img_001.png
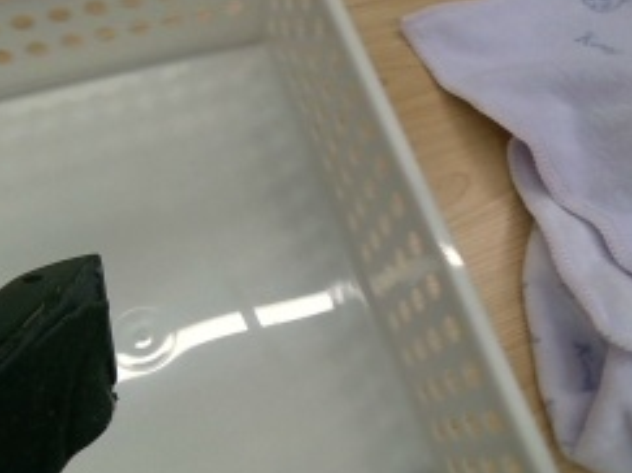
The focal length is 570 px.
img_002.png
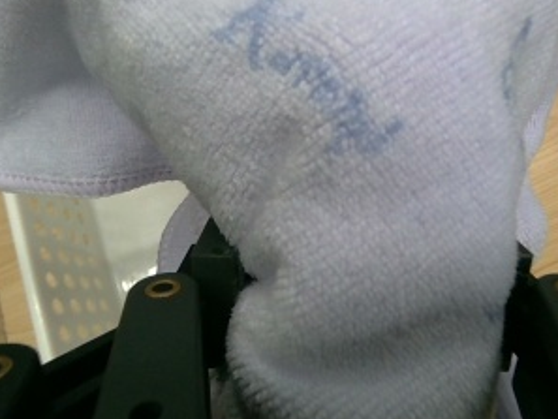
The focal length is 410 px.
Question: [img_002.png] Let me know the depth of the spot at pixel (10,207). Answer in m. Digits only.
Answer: 0.223

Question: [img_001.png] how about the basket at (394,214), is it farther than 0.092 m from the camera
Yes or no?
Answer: yes

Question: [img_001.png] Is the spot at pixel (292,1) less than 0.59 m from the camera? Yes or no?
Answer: yes

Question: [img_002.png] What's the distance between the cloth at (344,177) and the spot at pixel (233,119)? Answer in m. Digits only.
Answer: 0.021

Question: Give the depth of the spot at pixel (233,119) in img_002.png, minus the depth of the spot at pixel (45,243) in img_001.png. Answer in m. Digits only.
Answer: -0.174

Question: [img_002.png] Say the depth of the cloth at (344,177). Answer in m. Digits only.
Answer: 0.065

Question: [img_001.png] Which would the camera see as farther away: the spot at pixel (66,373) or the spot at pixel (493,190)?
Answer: spot at pixel (493,190)

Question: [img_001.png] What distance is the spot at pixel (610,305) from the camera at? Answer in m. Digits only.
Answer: 0.222

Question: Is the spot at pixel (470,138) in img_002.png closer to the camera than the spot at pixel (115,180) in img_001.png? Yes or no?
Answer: yes

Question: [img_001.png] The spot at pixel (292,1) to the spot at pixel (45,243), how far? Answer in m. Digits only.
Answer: 0.146

